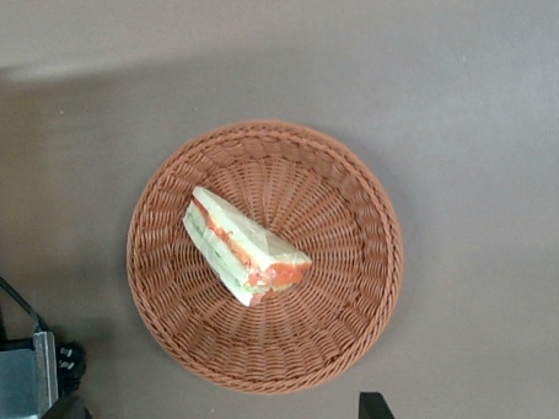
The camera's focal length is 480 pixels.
Query: Which sits closer to the camera, the sandwich near <241, 243> or the basket near <323, 338>, in this frame?
Result: The sandwich
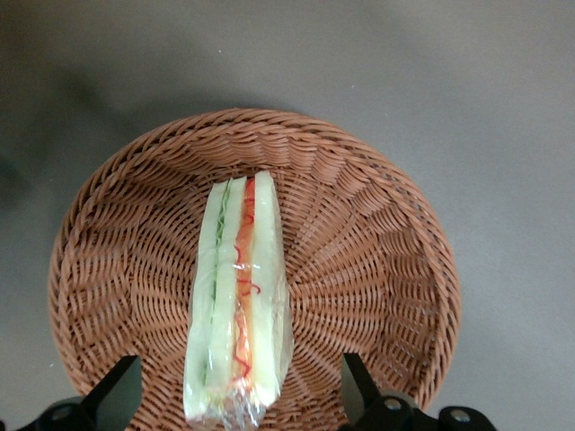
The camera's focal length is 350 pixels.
Query: Which sits closer to the camera, the sandwich near <238, 296> or pixel <469, 106>, in this frame?
Result: The sandwich near <238, 296>
